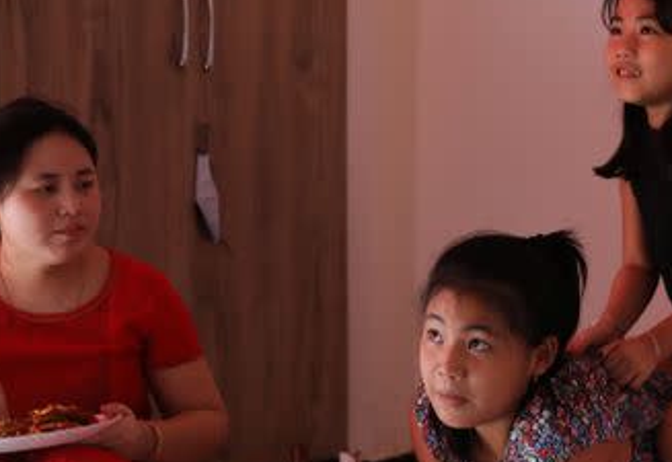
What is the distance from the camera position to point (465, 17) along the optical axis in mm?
4273

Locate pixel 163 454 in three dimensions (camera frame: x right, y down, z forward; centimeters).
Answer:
(-24, 32, 214)

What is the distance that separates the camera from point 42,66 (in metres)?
3.60

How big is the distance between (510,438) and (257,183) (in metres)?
2.44

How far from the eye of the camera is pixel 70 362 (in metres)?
2.22

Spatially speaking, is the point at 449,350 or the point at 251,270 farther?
the point at 251,270

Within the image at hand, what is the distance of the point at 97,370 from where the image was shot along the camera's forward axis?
2234 millimetres

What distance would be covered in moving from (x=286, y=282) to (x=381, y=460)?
646mm

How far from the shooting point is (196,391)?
2277 mm

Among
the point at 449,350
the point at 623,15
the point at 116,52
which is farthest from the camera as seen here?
the point at 116,52

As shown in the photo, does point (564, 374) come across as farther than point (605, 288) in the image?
No

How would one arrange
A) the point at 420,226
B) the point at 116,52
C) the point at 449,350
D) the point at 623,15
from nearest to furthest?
the point at 449,350, the point at 623,15, the point at 116,52, the point at 420,226

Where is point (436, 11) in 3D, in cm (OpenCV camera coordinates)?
(30, -64, 438)

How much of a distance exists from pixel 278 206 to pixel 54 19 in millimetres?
868

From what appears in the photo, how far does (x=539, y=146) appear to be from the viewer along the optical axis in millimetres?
4045

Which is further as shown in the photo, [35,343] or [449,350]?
[35,343]

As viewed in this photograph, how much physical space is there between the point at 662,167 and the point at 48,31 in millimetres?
1906

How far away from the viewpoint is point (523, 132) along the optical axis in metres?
4.09

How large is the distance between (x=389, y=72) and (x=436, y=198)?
1.29 ft

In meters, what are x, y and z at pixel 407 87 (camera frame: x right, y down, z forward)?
(0.22, -0.43, 4.44)

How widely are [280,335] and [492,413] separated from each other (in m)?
2.50

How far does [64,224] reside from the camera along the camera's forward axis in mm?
2158

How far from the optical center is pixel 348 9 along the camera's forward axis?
4369 mm
